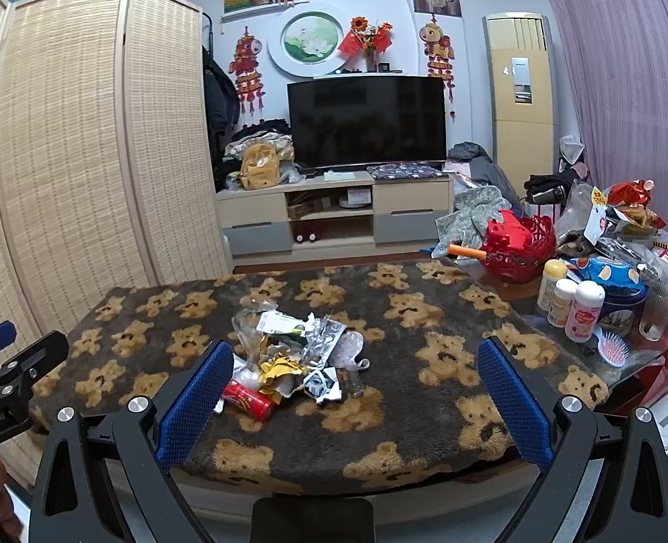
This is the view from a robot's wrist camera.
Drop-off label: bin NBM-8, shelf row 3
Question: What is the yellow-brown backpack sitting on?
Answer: The TV cabinet, at its left end

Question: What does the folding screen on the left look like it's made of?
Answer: Woven bamboo or straw

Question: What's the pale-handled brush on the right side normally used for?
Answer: It's normally used for brushing hair.

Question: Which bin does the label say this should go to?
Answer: It should go to bin NBM-8.

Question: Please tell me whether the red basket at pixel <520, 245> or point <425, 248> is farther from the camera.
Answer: point <425, 248>

